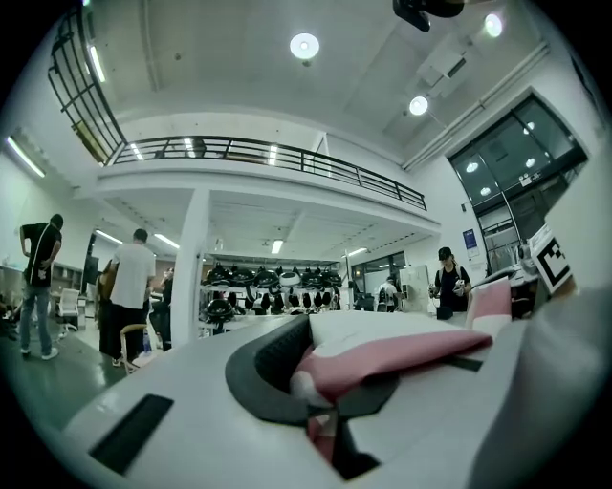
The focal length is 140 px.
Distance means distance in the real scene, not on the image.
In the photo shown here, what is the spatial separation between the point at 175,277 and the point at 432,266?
5.378m

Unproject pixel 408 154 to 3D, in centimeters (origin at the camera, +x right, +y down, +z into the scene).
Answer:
(348.5, -311.3, 393.9)

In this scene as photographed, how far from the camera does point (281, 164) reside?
236.5 cm

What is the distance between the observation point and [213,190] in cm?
162.3

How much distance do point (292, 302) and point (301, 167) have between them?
2296 mm

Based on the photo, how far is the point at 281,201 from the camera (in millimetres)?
1997

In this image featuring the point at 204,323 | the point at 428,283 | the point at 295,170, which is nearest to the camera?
the point at 204,323

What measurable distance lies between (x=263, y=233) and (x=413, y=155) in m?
5.423

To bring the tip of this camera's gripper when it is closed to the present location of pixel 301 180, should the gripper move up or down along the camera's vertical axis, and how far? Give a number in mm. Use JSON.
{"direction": "up", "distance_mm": 976}

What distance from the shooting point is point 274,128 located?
4081 millimetres

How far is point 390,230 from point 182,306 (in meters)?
4.630

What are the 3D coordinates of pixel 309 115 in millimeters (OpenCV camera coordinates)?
(34, -3132, 2825)

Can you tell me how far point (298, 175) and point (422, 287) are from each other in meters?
4.312

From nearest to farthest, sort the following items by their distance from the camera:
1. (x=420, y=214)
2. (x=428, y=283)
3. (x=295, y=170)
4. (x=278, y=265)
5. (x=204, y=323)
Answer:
(x=204, y=323) < (x=295, y=170) < (x=278, y=265) < (x=420, y=214) < (x=428, y=283)

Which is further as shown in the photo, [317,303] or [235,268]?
[317,303]

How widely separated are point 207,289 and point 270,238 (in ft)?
8.580

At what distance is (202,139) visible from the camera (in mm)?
1987

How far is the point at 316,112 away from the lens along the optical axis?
115.14 inches

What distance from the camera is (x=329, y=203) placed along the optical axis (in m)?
2.132

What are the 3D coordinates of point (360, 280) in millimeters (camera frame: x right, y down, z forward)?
(2585, 1814, 6853)

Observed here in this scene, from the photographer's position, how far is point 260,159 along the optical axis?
2.263 meters

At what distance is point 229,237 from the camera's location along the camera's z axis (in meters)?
3.745

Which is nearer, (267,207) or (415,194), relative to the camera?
(267,207)

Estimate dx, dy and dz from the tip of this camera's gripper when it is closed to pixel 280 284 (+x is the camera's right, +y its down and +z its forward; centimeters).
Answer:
(-34.5, 44.5, 162.6)

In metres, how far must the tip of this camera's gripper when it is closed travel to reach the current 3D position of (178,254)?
1.848

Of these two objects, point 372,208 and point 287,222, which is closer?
point 372,208

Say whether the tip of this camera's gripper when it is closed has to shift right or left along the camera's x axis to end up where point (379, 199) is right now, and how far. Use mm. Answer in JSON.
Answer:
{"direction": "right", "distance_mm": 1297}
